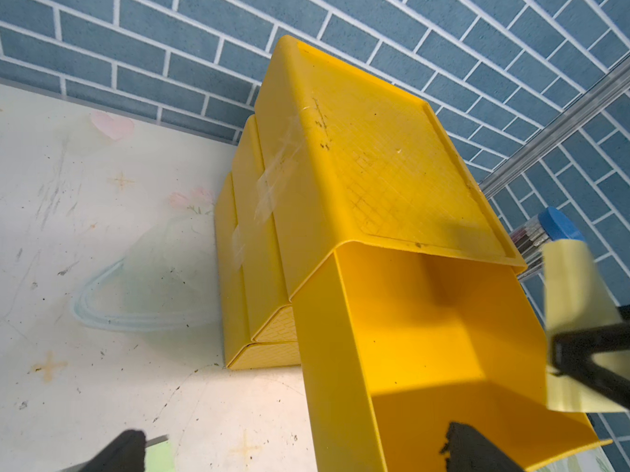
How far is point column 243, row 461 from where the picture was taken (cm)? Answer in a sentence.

From the lens, point column 243, row 461 is about 28.2 cm away.

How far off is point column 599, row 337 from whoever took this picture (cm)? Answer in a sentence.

Along the camera's viewing axis, point column 599, row 337 is 14.5 cm out.

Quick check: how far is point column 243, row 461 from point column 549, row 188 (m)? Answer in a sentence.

The distance of point column 243, row 461 from point column 549, row 188 is about 0.815 m.

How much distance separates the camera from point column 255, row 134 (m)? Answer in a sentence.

Point column 255, row 134 lies at roughly 0.314 m from the camera.

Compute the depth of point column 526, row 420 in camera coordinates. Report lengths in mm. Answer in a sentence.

Relative to the camera, point column 526, row 420 sits at a depth of 235 mm.

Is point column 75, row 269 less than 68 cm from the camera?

yes

